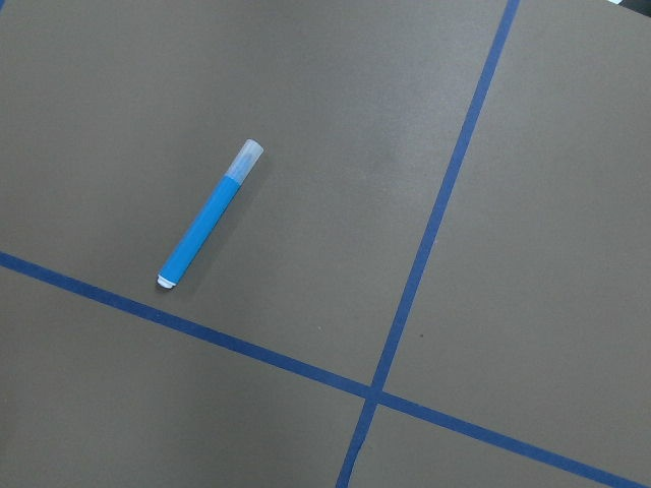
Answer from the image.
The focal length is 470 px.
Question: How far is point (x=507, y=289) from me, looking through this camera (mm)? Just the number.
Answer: 390

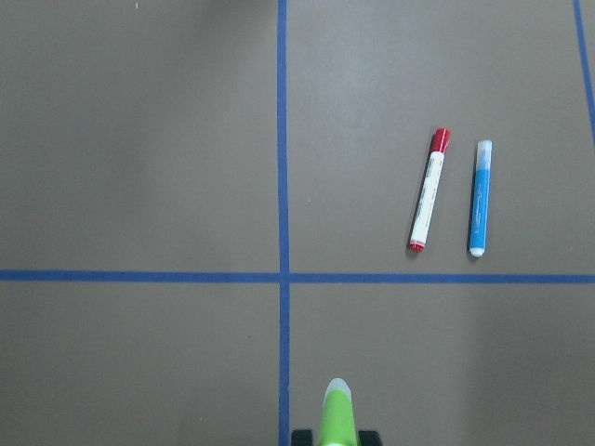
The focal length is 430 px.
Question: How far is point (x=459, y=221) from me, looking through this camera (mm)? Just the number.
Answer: 482

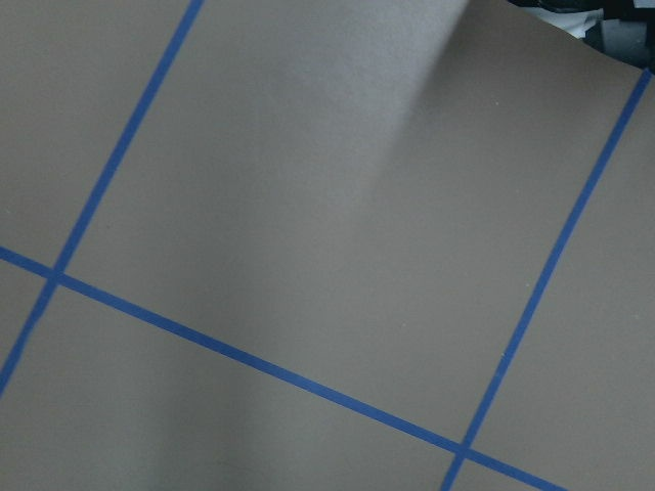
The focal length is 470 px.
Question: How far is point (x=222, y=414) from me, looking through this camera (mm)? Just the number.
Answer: 419

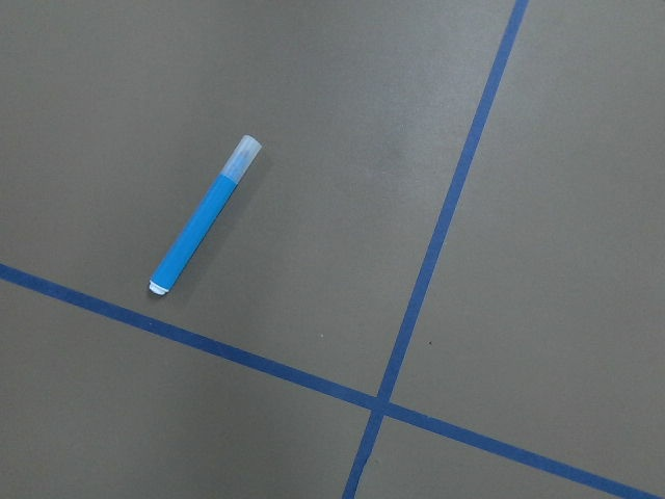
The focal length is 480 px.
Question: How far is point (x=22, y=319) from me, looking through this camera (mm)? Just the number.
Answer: 343

